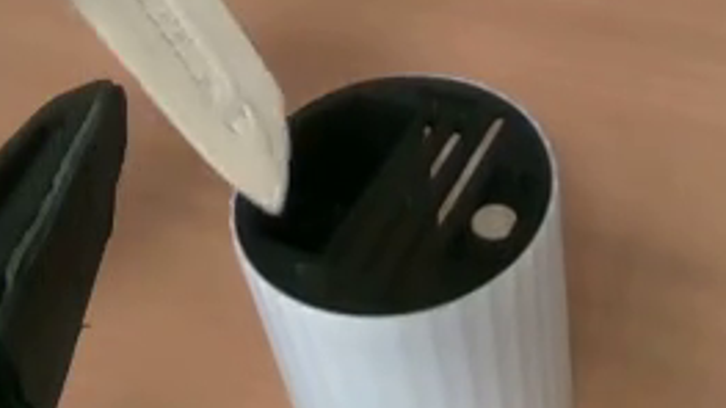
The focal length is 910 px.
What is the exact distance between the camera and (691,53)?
0.737 meters

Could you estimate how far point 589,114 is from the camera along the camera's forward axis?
0.709 meters

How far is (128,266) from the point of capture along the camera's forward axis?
674 millimetres

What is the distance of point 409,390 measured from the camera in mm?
391

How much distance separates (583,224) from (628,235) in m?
0.031

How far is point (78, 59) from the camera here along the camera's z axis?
893 mm

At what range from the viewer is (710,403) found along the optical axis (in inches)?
20.69

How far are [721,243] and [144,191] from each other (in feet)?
1.418

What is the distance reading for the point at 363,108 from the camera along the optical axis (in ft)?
1.468

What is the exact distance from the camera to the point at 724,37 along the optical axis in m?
0.743

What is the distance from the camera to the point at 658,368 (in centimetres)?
54.8

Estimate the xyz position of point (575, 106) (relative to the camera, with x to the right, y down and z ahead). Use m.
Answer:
(0.172, -0.080, 0.717)

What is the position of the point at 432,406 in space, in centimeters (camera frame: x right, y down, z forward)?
(3.1, 8.7, 40.0)

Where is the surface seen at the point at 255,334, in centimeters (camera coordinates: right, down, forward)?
(-7.1, 8.6, 61.5)
